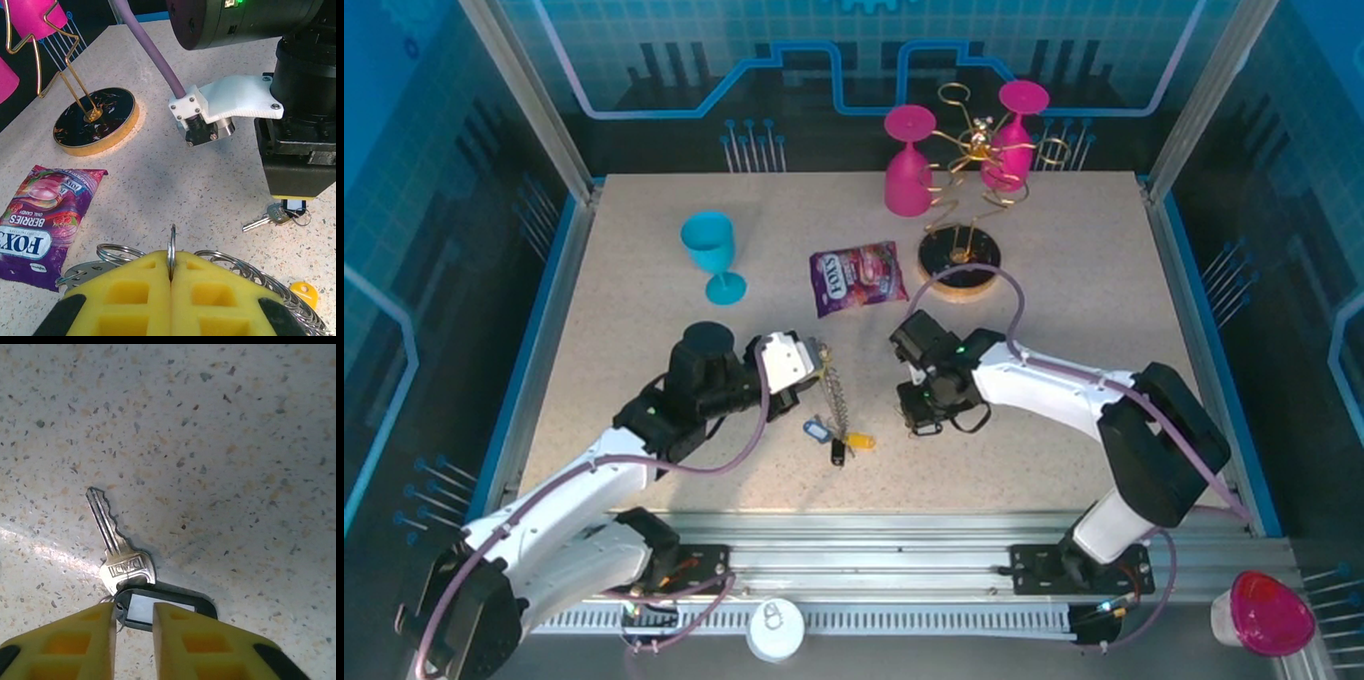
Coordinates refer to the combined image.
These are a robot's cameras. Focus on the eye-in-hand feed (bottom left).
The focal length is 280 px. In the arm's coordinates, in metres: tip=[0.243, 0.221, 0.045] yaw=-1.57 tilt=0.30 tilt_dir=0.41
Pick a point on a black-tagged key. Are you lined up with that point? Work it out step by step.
Black-tagged key: at (119, 554)
Going straight down, the gripper lands at: (143, 575)
Error right in the image ≈ -0.011 m
Error up in the image ≈ 0.011 m
Image right, in the arm's axes = (cos(yaw), sin(yaw)) = (cos(-1.57), sin(-1.57)) = (0.001, -1.000)
Image up, in the arm's axes = (-sin(yaw), cos(yaw)) = (1.000, 0.001)
Move = error right * image right + error up * image up = -0.011 * (0.001, -1.000) + 0.011 * (1.000, 0.001) = (0.011, 0.011) m
New position = tip + move = (0.243, 0.221) + (0.011, 0.011) = (0.254, 0.232) m
Distance to move = sqrt(0.011^2 + 0.011^2) = 0.016 m
Lined up (within 0.02 m)? 0.016 < 0.02, so yes
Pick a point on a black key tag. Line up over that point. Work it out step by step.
Black key tag: at (142, 609)
Going straight down, the gripper lands at: (143, 575)
Error right in the image ≈ -0.001 m
Error up in the image ≈ -0.016 m
Image right, in the arm's axes = (cos(yaw), sin(yaw)) = (cos(-1.57), sin(-1.57)) = (0.001, -1.000)
Image up, in the arm's axes = (-sin(yaw), cos(yaw)) = (1.000, 0.001)
Move = error right * image right + error up * image up = -0.001 * (0.001, -1.000) + (-0.016) * (1.000, 0.001) = (-0.016, 0.001) m
New position = tip + move = (0.243, 0.221) + (-0.016, 0.001) = (0.227, 0.222) m
Distance to move = sqrt((-0.016)^2 + 0.001^2) = 0.016 m
Already lined up (within 0.02 m)? 0.016 < 0.02, so yes
